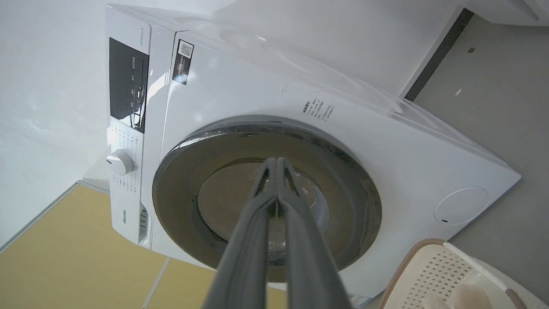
<question>Taking point <323, 130> as the closer one, how much farther is point <377, 255> in cm? Just the number.</question>
<answer>17.2</answer>
<question>quick check: point <234, 20> or point <497, 231> closer to cam?</question>
<answer>point <497, 231></answer>
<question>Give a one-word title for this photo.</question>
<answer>Laundry</answer>
<question>Please estimate how far the spot near <180, 193> lies from point <323, 130>. Use cm. Just the number.</question>
<answer>32.5</answer>
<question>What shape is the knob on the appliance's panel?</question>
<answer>Round</answer>
<question>How far from the camera would you say point <419, 150> is in cm? Just the number.</question>
<answer>38.6</answer>
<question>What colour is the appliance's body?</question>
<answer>The appliance's body is white.</answer>
